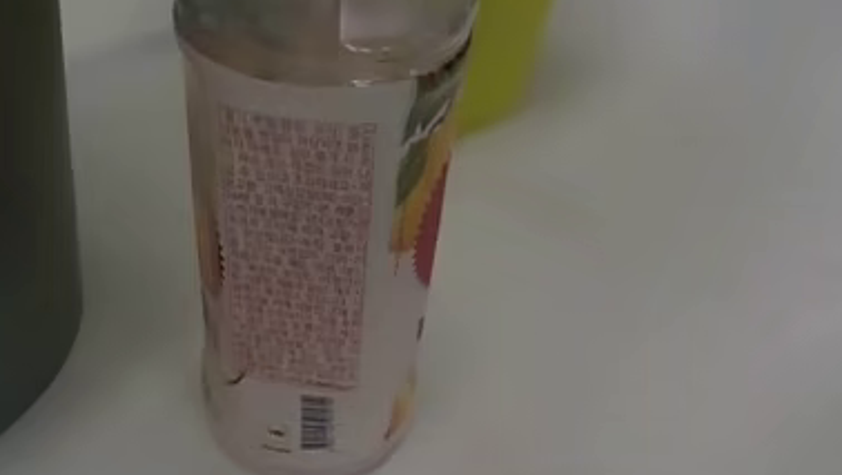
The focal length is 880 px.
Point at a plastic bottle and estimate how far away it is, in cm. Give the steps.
Location: (324, 81)
Edge pixels: (183, 57), (468, 57)
Size in pixels = 468 - 183 = 285 px
Real size ≈ 6.1 cm
Depth = focal length × real size / size in pixels = 880 × 6.1 / 285 = 18.8 cm
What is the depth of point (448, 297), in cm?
33.7
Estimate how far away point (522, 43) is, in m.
0.393
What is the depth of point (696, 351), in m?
0.331
